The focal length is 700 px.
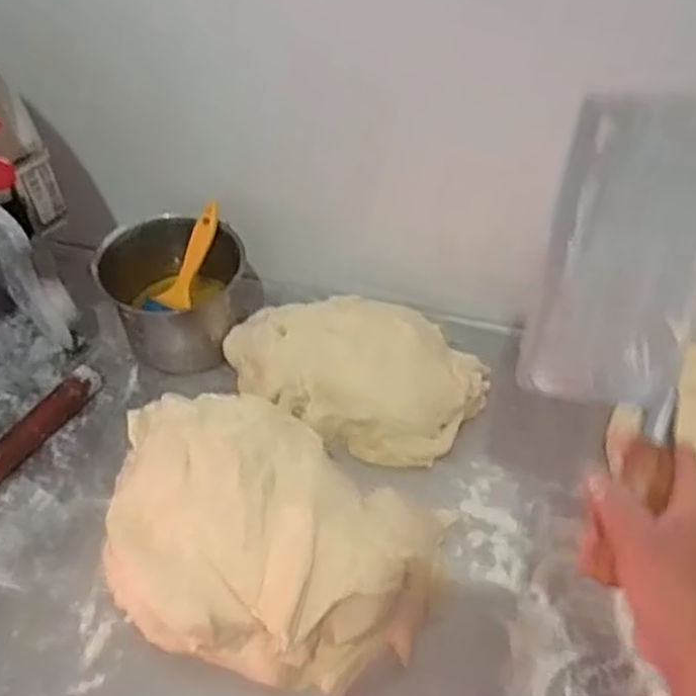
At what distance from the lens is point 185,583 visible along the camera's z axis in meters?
0.526

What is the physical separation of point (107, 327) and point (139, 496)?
323mm

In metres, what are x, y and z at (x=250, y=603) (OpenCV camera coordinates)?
(-0.075, 0.197, 0.521)

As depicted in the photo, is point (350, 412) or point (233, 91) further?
point (233, 91)

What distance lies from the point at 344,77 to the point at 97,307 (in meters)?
0.456

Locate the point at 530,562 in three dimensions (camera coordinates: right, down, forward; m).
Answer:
(0.175, 0.206, 0.640)

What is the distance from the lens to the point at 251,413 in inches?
24.06

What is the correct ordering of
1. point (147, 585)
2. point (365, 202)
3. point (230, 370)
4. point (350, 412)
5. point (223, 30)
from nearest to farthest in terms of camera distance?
point (147, 585), point (350, 412), point (230, 370), point (223, 30), point (365, 202)

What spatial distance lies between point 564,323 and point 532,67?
0.698 metres

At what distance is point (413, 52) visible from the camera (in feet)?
3.280

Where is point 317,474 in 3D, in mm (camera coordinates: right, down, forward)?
(-26, 111, 594)

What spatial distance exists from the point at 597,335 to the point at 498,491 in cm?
32.2

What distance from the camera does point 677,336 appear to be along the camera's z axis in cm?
38.8

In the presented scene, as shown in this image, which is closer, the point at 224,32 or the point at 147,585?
the point at 147,585

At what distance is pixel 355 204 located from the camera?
3.438ft

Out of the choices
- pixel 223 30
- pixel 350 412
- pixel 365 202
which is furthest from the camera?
pixel 365 202

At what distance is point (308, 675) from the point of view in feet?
1.864

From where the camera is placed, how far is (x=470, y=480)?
70.8cm

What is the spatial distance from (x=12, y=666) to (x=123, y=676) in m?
0.095

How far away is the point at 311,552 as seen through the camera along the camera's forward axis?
0.531 meters

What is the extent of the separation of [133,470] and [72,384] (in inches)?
7.51

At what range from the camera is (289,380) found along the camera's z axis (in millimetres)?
729

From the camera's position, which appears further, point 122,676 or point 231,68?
point 231,68
